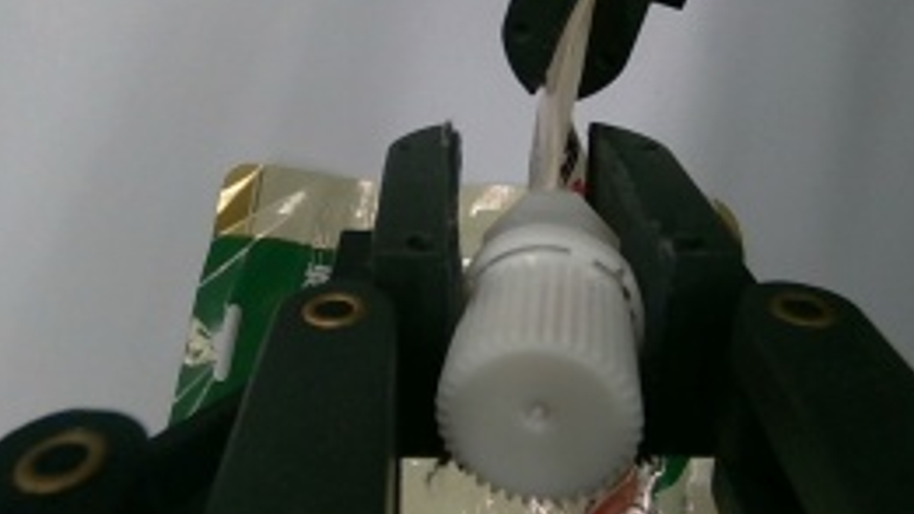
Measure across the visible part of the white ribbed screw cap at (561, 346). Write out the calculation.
Real size ≈ 1.8 cm
Endpoints: (453, 346), (635, 346)
Apparent size = 635 - 453 = 182 px
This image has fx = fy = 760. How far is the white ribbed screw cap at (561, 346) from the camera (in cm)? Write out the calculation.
Distance from the camera = focal length × real size / apparent size = 760 × 1.8 / 182 = 7.5 cm
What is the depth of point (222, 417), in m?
0.071
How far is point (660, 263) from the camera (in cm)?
7.9
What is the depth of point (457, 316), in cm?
8.2
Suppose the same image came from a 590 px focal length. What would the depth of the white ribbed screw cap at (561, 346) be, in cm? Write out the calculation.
Distance from the camera = focal length × real size / apparent size = 590 × 1.8 / 182 = 5.8 cm
